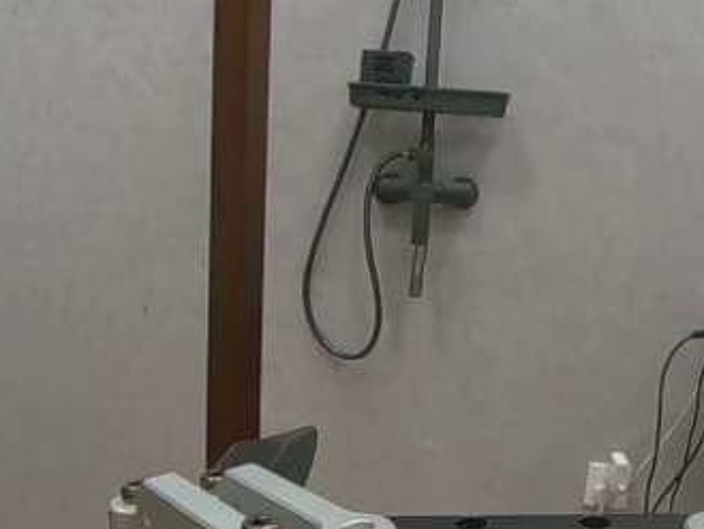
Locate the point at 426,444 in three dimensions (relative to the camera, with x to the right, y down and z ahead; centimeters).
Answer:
(14.9, 35.4, 166.6)

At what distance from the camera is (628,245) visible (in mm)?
1558

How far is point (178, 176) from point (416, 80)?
48.9cm

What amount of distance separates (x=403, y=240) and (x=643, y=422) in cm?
58.7

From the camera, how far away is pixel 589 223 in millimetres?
1563

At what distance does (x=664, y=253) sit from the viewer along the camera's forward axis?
1.55 m

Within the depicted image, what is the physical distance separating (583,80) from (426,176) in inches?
13.64

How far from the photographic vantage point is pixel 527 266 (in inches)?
62.64

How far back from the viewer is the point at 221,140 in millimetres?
830

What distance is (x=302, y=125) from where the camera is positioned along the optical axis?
161.7 cm

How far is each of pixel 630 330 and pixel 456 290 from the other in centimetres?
34.4

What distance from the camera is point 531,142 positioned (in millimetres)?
1559

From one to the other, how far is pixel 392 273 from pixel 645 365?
1.705ft

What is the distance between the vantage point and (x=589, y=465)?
162.1 cm

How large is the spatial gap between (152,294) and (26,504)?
509 mm

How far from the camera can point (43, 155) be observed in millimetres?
1699

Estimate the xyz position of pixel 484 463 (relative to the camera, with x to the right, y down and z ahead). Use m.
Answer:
(0.263, 0.393, 1.655)

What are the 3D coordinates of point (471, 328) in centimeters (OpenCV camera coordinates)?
(23.3, 12.4, 162.3)
